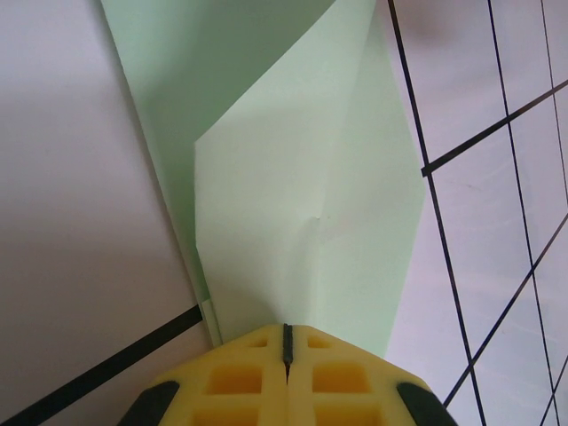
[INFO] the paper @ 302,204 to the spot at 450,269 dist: 9.8 cm
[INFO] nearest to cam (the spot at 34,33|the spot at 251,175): The spot at 34,33
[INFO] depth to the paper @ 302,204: 10.0 cm
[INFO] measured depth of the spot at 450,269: 16.0 cm
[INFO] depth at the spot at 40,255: 6.4 cm
